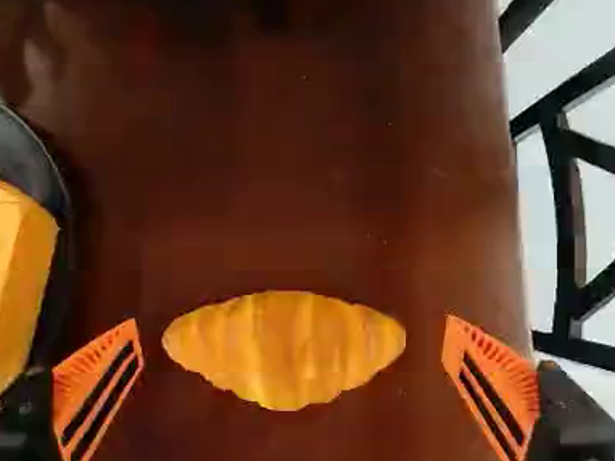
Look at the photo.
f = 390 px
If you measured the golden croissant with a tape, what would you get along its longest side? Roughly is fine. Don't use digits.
Six inches.
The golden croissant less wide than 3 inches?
Yes.
